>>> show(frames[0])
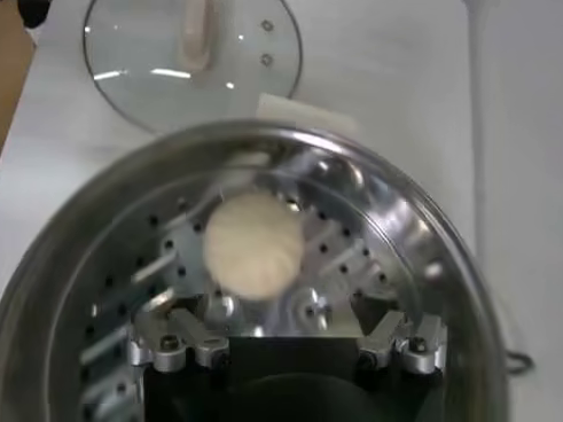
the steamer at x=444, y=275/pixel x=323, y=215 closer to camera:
The steamer at x=444, y=275
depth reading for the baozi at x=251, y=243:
25.2 cm
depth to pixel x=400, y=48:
56.0 cm
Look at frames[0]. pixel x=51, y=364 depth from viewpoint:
23.6 cm
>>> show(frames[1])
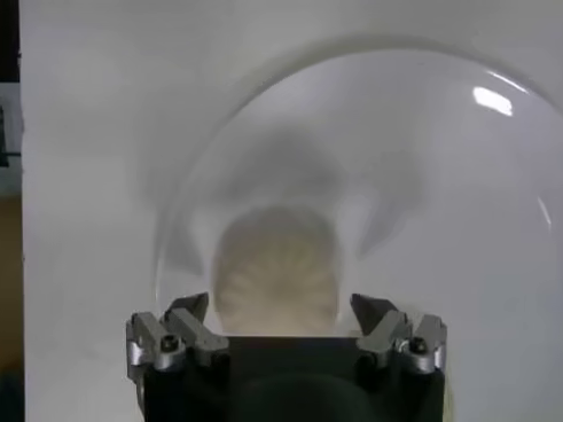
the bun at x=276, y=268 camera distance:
25.9 cm
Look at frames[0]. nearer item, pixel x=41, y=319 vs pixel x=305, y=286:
Pixel x=41, y=319
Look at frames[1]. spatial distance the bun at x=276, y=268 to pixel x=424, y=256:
10.6 cm
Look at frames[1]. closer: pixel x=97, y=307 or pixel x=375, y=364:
Pixel x=375, y=364
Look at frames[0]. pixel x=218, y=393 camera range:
13.1 cm
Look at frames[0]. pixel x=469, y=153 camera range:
54.0 cm
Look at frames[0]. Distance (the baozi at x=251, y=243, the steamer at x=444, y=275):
13.1 cm
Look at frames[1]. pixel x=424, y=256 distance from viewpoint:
27.1 cm
